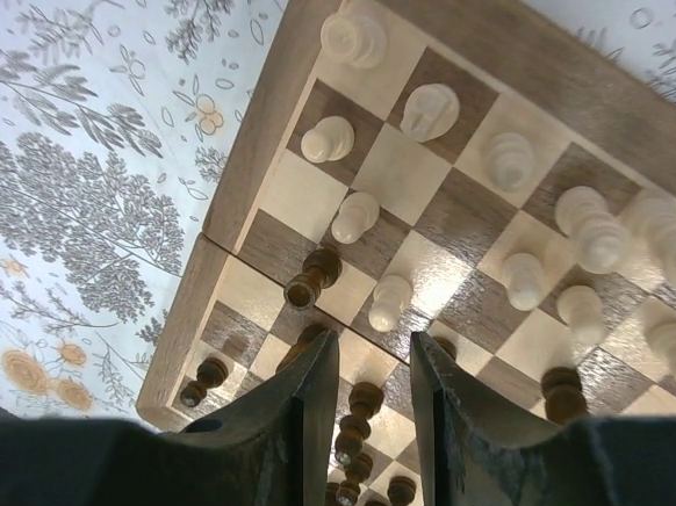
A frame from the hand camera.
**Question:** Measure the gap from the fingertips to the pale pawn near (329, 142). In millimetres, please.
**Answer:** 70 mm.

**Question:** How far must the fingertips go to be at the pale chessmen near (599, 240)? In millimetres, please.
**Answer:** The gap is 75 mm.

